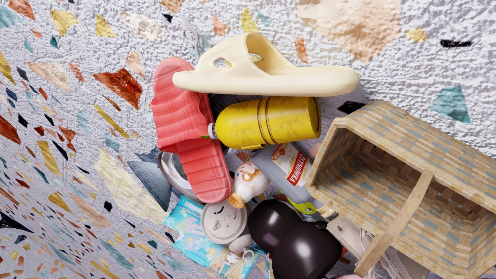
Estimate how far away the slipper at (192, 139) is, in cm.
72.8
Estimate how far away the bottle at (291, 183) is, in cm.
75.2
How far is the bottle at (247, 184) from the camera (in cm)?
80.2
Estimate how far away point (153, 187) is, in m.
0.95
